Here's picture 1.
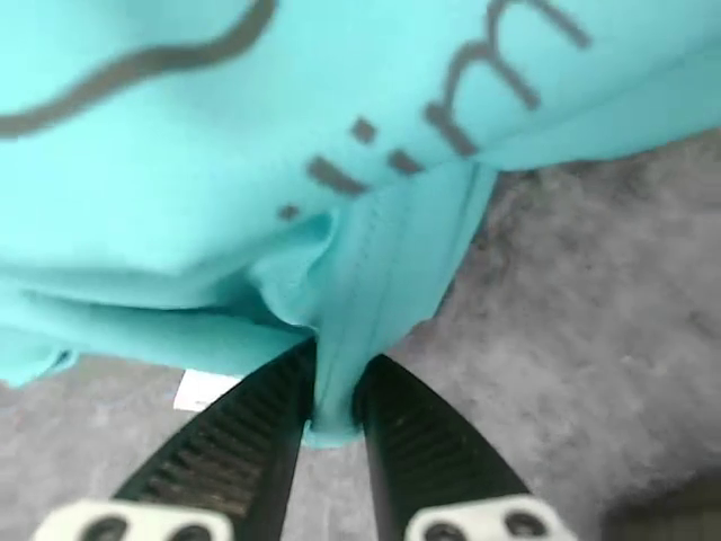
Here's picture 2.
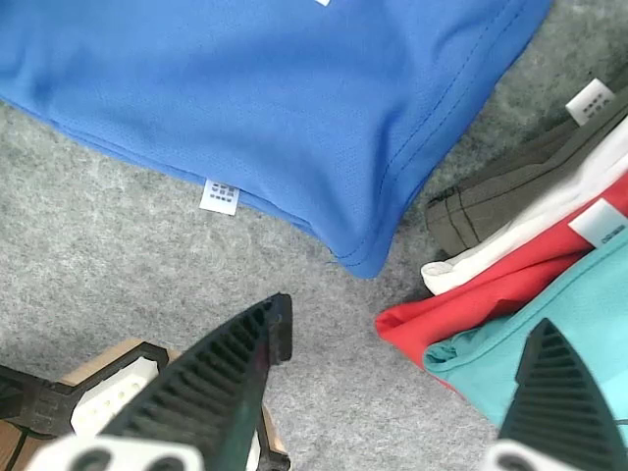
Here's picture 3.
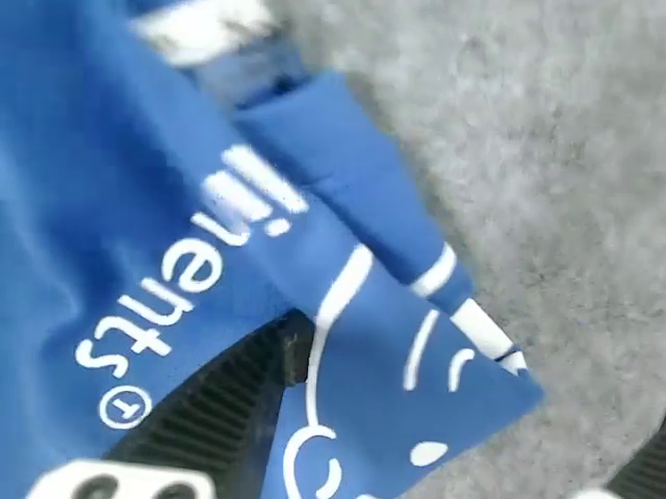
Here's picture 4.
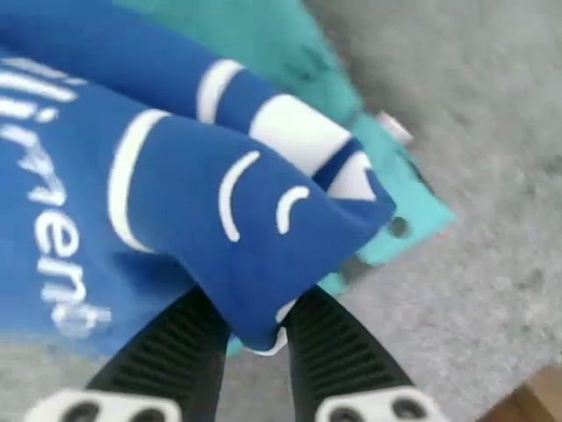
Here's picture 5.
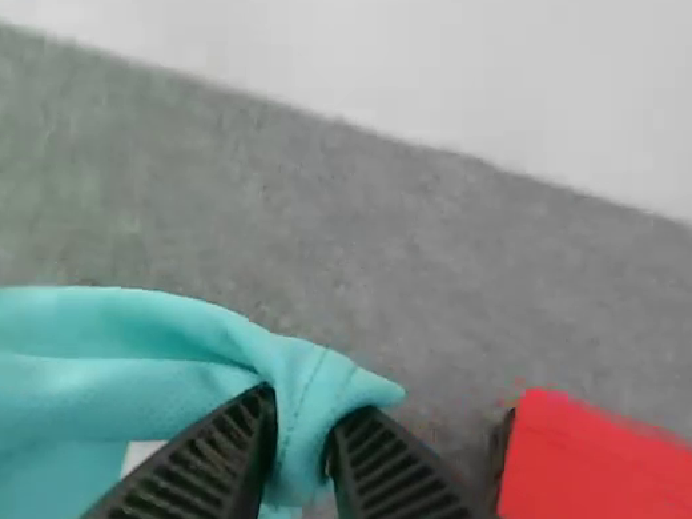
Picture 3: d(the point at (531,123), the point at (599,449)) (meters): 0.11
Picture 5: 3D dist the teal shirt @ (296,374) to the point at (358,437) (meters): 0.02
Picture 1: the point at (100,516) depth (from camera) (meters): 0.07
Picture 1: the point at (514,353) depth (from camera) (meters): 0.13
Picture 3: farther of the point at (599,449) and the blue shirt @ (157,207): point at (599,449)
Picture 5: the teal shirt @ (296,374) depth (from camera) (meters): 0.13
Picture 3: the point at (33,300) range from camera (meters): 0.12
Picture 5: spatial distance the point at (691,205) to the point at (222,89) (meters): 0.37
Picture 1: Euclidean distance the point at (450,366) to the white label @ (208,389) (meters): 0.06
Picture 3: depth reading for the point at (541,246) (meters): 0.14
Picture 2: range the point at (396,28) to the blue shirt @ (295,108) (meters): 0.05
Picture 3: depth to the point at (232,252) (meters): 0.12
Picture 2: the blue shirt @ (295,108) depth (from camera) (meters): 0.18
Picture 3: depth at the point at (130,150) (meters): 0.11
